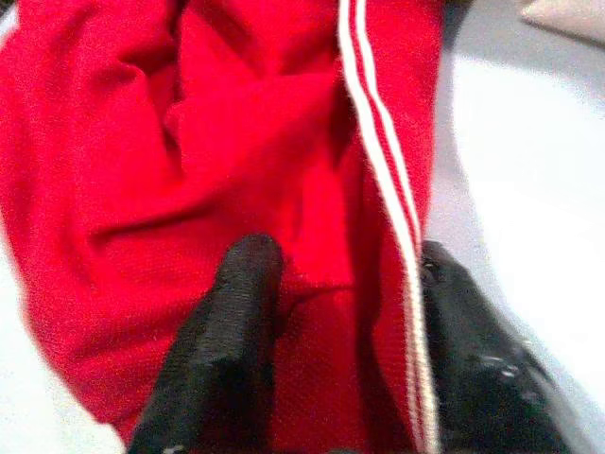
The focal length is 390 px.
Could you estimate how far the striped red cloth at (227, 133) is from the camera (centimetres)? Approximately 10.7 cm.
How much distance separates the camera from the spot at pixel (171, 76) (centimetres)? Approximately 13.9 cm.
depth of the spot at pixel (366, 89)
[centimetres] Approximately 9.7 cm.
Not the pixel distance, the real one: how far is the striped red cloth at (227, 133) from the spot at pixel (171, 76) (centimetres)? Approximately 5.1 cm.
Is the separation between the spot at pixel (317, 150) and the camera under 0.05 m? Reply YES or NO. NO.
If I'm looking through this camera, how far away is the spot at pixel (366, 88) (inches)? Approximately 3.8 in.
